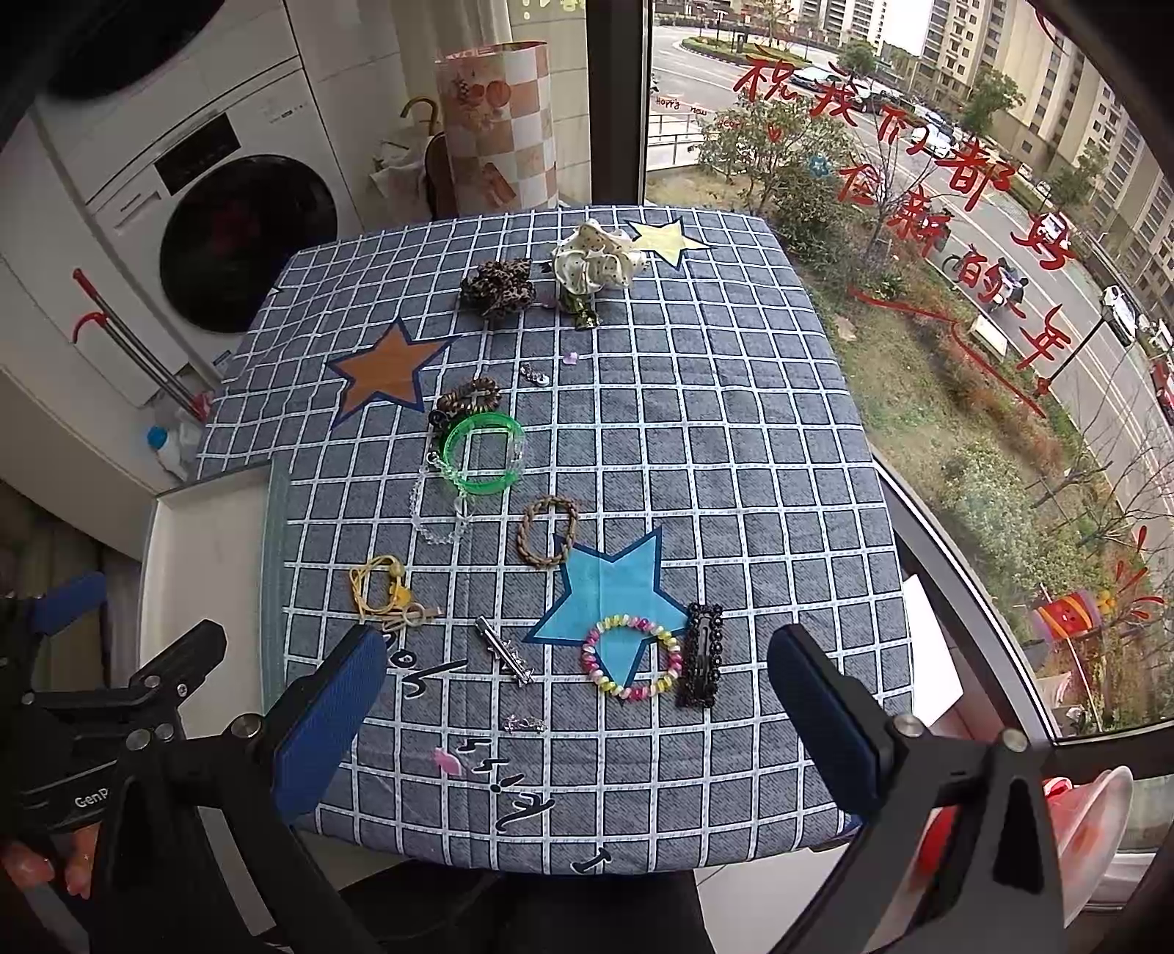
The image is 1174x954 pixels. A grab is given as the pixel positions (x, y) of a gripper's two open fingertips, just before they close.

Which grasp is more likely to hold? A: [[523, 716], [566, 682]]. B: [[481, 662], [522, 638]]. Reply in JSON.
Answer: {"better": "B", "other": "misses"}

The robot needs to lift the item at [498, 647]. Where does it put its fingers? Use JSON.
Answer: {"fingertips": [[486, 665], [520, 640]]}

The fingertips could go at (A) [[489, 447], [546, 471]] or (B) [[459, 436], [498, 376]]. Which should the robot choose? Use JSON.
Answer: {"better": "A", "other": "finger_hits_object"}

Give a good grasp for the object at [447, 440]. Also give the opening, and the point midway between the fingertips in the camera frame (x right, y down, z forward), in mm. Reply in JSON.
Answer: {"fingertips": [[434, 456], [530, 437]], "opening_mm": 89, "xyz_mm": [-84, -48, 398]}

